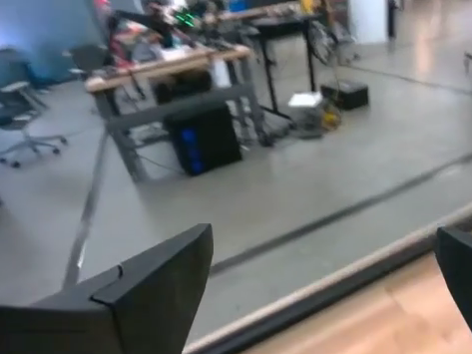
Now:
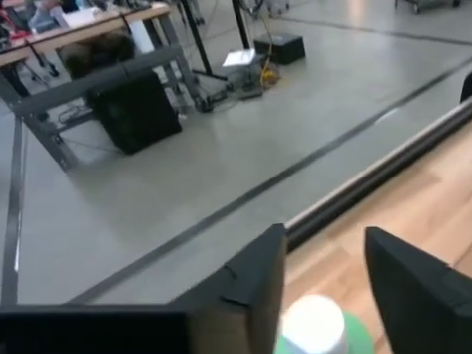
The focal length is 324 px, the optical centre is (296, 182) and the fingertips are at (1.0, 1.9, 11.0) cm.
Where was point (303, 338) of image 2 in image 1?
out of view
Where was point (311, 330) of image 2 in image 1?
out of view
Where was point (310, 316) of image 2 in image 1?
out of view
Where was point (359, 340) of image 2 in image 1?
out of view
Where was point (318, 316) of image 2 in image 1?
out of view
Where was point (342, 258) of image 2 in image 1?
[397, 315]
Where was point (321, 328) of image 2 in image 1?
out of view
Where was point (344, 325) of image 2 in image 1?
out of view
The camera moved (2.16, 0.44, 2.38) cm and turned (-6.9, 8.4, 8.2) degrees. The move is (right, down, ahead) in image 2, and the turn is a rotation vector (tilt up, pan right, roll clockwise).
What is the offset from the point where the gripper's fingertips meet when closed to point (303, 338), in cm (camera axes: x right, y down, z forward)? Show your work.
Match in image 1: out of view, so can't triangulate
Depth: about 13.2 cm
Right of the camera = (x - centre x) * depth / focal length = (303 - 296) * 13.2 / 324 = 0.3 cm
Down from the camera = (y - centre y) * depth / focal length = (338 - 182) * 13.2 / 324 = 6.4 cm
Offset = (right, down, depth) - fingertips = (0.3, 6.4, 13.2) - (1.0, 1.9, 11.0) = (-0.7, 4.5, 2.2) cm
Is that point where the fingertips would close? no
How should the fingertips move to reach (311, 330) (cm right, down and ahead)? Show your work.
Match in image 1: out of view, so can't triangulate
Depth: about 13.4 cm
Right of the camera = (x - centre x) * depth / focal length = (311 - 296) * 13.4 / 324 = 0.6 cm
Down from the camera = (y - centre y) * depth / focal length = (330 - 182) * 13.4 / 324 = 6.1 cm
Offset = (right, down, depth) - fingertips = (0.6, 6.1, 13.4) - (1.0, 1.9, 11.0) = (-0.4, 4.2, 2.4) cm
Is that point where the fingertips would close? no
